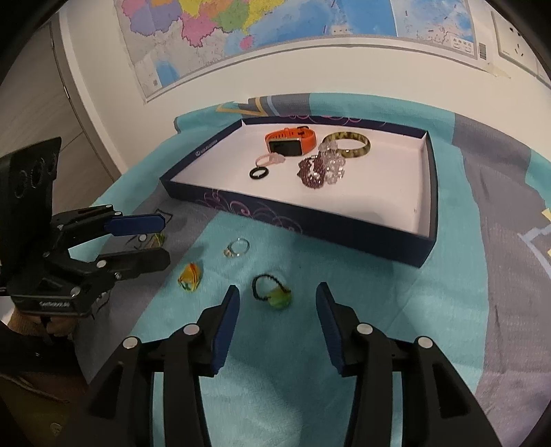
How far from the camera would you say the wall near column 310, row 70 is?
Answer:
285 millimetres.
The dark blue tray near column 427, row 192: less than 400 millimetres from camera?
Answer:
Yes.
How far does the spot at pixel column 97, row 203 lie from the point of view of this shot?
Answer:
350 millimetres.
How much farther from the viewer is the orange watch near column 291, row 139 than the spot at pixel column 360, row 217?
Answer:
68 millimetres.
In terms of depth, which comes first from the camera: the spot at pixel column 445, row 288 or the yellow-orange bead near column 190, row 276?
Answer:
The spot at pixel column 445, row 288.
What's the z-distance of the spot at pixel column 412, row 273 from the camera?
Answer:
122 millimetres.
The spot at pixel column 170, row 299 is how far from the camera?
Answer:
155 millimetres.
